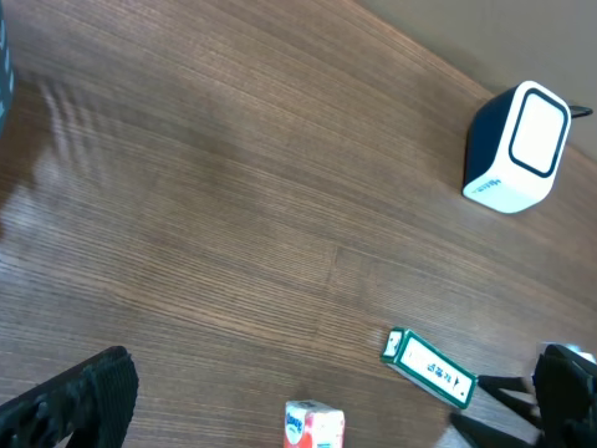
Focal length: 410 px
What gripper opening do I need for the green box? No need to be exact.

37 mm or so.

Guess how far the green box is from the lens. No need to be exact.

364 mm or so.

